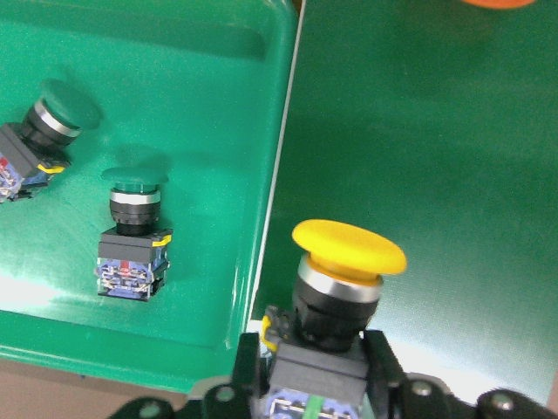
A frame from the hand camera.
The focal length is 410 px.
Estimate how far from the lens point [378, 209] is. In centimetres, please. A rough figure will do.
19cm.

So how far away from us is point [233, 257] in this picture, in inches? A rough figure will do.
11in.

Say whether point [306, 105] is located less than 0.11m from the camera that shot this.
No.

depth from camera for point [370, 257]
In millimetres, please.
136mm.

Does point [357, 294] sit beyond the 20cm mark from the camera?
No.

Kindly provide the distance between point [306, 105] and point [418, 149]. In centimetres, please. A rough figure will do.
5cm.

